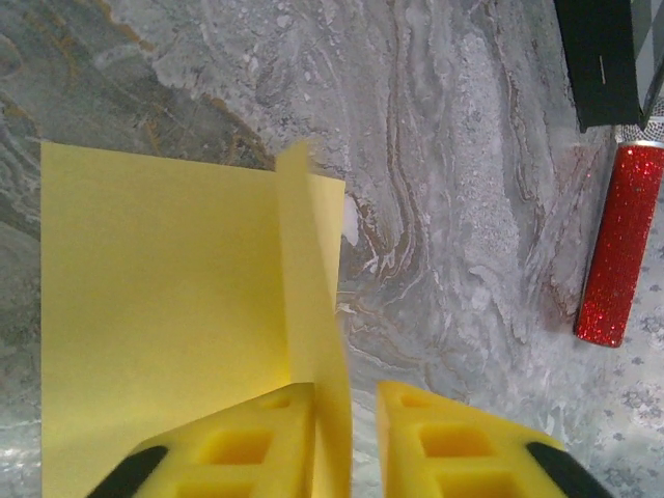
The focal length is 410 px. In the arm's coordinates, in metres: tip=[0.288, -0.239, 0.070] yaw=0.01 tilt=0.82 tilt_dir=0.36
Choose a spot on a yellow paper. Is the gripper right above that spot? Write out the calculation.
Yellow paper: pixel (164, 327)
Spot straight below the gripper: (232, 341)
Gap right in the image ≈ -0.019 m
Gap up in the image ≈ 0.009 m
Image right, in the arm's axes = (cos(yaw), sin(yaw)) = (cos(0.01), sin(0.01)) = (1.000, 0.010)
Image up, in the arm's axes = (-sin(yaw), cos(yaw)) = (-0.010, 1.000)
Move = gap right × image right + gap up × image up = -0.019 × (1.000, 0.010) + 0.009 × (-0.010, 1.000) = (-0.019, 0.009) m
New position = tip + move = (0.288, -0.239) + (-0.019, 0.009) = (0.269, -0.230) m
Distance to move = √((-0.019)² + 0.009²) = 0.021 m
Lined up (within 0.02 m)? 0.021 ≥ 0.02, so no
